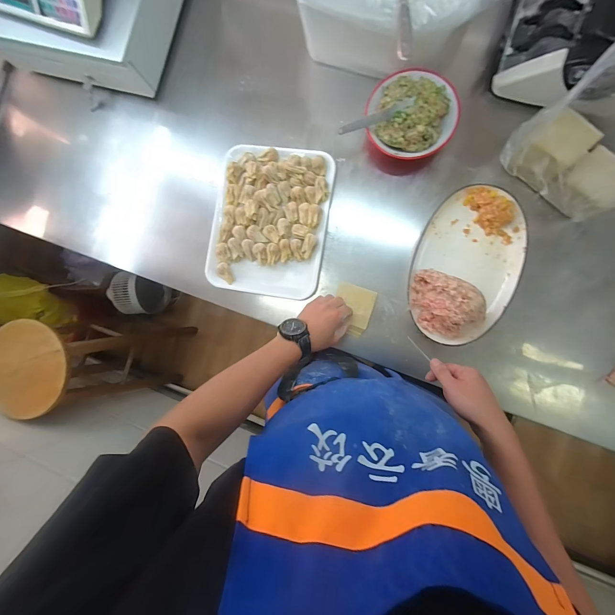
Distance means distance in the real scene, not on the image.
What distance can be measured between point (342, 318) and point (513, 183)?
0.455m

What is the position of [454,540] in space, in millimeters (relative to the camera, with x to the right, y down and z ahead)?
(89, 141, 176)

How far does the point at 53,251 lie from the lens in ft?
4.173

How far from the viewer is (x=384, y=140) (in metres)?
0.567

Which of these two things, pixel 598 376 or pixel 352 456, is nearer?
pixel 352 456

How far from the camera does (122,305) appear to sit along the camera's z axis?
125.0cm

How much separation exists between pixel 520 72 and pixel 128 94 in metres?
0.856

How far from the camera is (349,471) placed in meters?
0.263

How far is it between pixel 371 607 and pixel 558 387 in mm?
624

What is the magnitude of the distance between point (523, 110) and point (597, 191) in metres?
0.218

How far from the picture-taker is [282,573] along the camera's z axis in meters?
0.177

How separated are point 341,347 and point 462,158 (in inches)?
18.08

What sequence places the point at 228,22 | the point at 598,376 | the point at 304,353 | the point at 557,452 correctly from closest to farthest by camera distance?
the point at 304,353, the point at 598,376, the point at 228,22, the point at 557,452

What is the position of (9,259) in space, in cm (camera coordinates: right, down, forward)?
(-105.1, -17.0, 102.7)

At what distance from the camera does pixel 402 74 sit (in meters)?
0.560

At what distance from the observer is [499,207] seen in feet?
1.780

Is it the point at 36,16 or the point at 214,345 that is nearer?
the point at 36,16

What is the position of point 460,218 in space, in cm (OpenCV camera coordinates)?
(30.8, -17.9, 58.6)

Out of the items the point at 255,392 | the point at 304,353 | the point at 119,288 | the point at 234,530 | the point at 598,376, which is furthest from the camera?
the point at 119,288

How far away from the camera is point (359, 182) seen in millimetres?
633

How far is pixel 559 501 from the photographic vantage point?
142.1 cm

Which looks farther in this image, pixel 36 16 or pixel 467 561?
pixel 36 16

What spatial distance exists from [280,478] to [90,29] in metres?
0.852
